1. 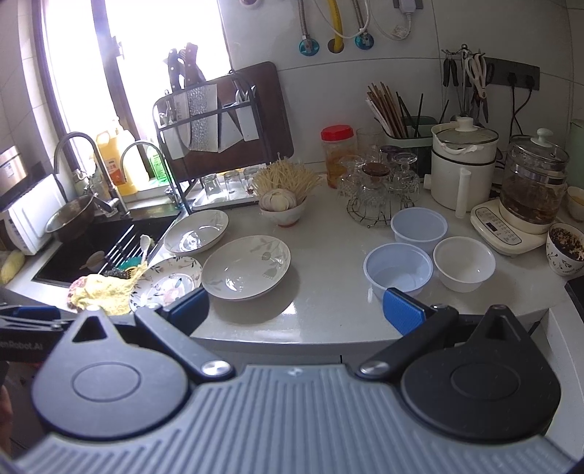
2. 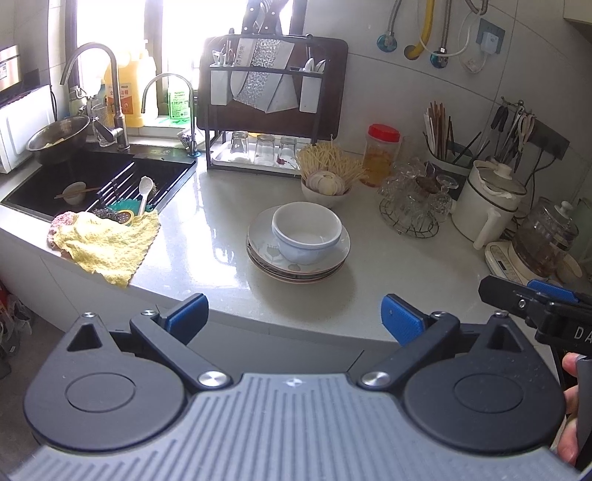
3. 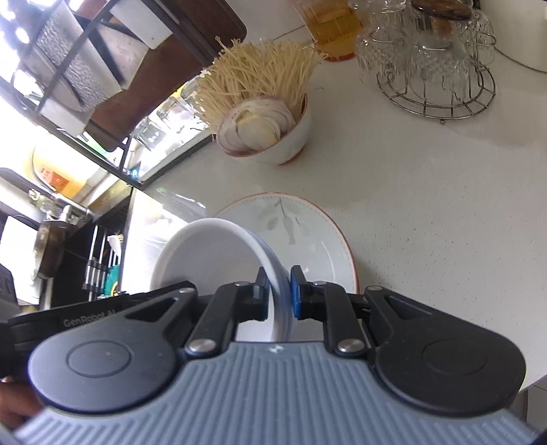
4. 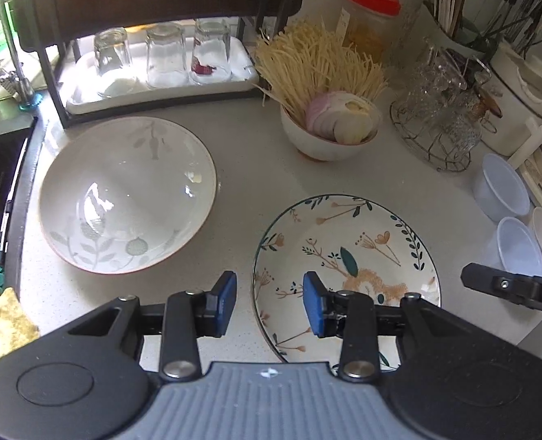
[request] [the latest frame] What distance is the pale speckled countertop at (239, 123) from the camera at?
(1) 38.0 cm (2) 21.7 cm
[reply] (1) 38.0 cm
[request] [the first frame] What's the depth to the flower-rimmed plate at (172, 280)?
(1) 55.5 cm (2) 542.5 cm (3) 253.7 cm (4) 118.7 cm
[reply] (1) 55.5 cm
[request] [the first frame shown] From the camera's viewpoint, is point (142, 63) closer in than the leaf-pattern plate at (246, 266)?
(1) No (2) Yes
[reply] (1) No
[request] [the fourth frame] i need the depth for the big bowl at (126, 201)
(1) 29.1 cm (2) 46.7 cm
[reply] (1) 29.1 cm
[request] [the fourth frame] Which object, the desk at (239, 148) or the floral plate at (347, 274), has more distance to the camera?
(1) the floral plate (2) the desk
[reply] (2) the desk
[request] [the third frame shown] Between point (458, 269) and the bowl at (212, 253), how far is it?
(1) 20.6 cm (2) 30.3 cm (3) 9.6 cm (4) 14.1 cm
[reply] (1) 20.6 cm
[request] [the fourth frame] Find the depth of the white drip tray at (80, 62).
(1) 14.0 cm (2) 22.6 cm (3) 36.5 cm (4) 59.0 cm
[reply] (3) 36.5 cm
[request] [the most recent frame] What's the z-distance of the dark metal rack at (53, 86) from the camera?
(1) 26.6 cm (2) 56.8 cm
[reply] (1) 26.6 cm
